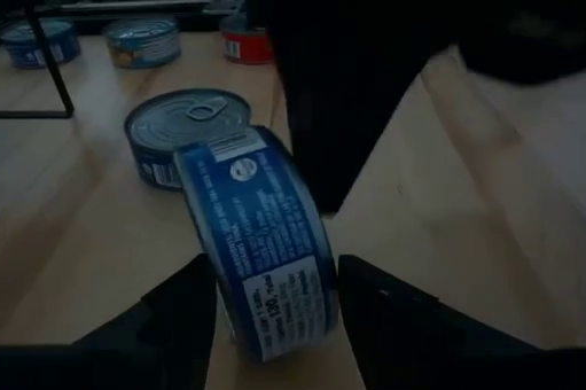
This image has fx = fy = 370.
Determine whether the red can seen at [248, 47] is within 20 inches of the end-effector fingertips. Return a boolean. true
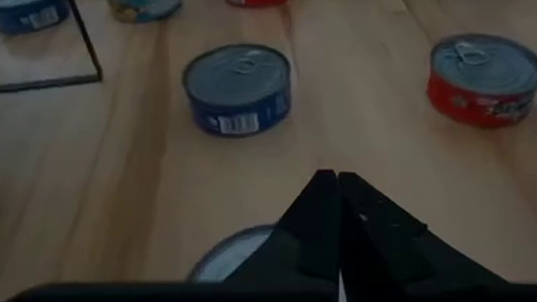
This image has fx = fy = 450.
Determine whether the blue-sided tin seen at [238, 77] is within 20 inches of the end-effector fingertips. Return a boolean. true
